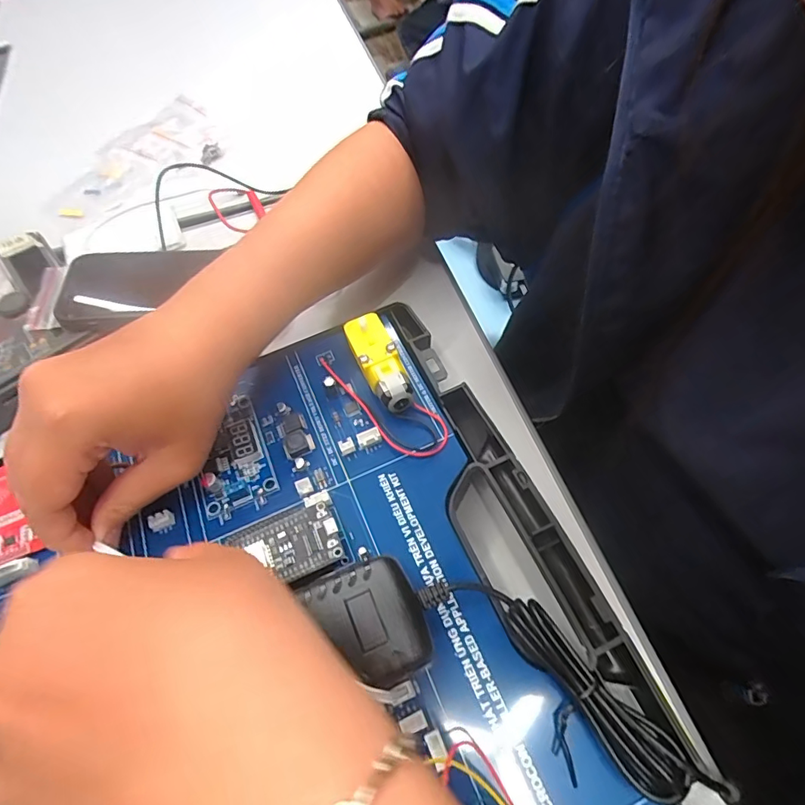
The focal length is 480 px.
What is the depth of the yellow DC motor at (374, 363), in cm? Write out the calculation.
Edge pixels: (359, 317), (403, 412)
True size ≈ 6.2 cm
Size in the image = √((403 - 359)² + (412 - 317)²) = 105 px
Distance = focal length · true size / size in the image = 480 · 6.2 / 105 = 28.3 cm
